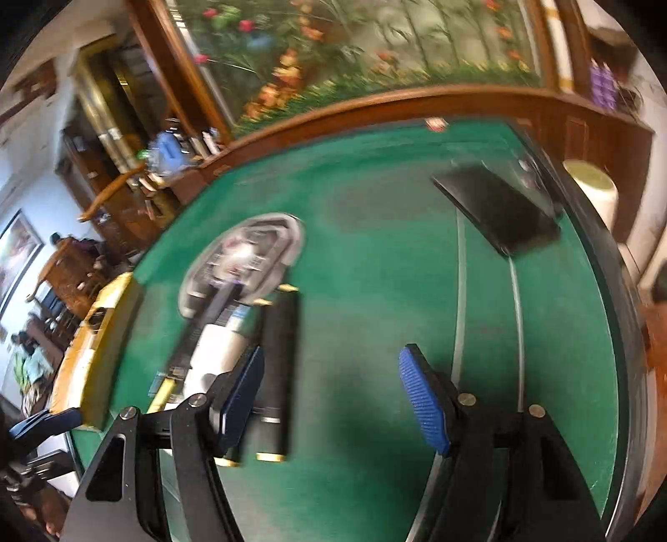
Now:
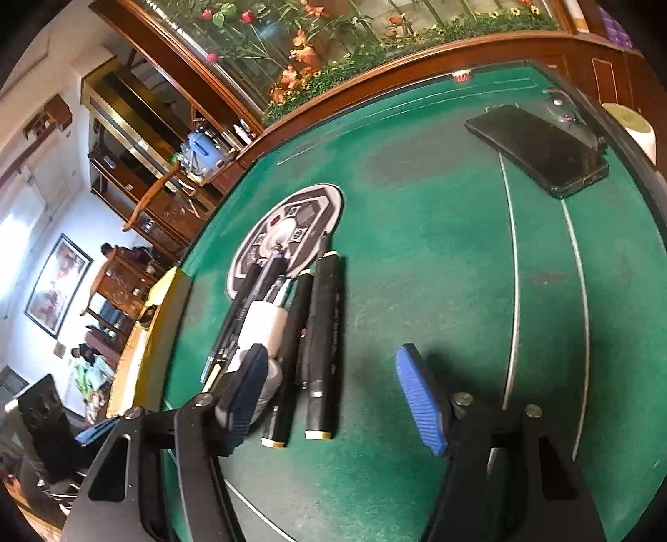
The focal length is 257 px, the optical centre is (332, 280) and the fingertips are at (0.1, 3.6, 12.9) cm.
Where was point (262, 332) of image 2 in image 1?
[215, 356]
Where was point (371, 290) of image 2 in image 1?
[324, 329]
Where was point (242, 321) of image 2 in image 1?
[195, 341]
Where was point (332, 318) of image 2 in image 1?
[287, 351]
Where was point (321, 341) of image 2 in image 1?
[278, 370]
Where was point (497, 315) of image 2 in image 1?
[441, 361]
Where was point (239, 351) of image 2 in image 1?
[193, 371]
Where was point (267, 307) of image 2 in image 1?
[221, 331]
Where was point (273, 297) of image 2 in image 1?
[225, 321]
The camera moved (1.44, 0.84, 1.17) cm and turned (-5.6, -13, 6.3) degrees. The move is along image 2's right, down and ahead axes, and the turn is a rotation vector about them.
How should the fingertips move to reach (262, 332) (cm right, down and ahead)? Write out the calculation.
Match in image 1: (215, 356)
Lens distortion: too large to triangulate
Depth ≈ 18.8 cm
Right of the camera ≈ -5.4 cm
Down from the camera ≈ 4.0 cm
From the fingertips = (right, down, depth) - fingertips = (-5.4, 4.0, 18.8) - (0.1, 3.6, 12.9) = (-5.5, 0.4, 5.9) cm
If I closed now, would that point be between the fingertips? no
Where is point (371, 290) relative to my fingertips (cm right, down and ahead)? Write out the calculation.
Match in image 1: (324, 329)
Lens distortion: small
Without the rotation = (324, 329) rotated by (5.6, 13, -6.3) degrees = (387, 301)
Parallax in x = 387 - 371 = 16 px
Pixels from centre = 387 - 332 = 55 px
Depth = (focal length × move right - pixels from centre × move ahead) / parallax = (257 × 1.44 - 55 × 1.17) / 16 = (370.08 - 64.35) / 16 = 305.73 / 16 = 19.1 cm
Right of the camera = (x - centre x) × depth / focal length = (371 - 332) × 19.1 / 257 = 2.9 cm
Down from the camera = (y - centre y) × depth / focal length = (290 - 280) × 19.1 / 257 = 0.7 cm
From the fingertips = (right, down, depth) - fingertips = (2.9, 0.7, 19.1) - (0.1, 3.6, 12.9) = (2.8, -2.9, 6.2) cm
If I closed now, would that point be between the fingertips? no
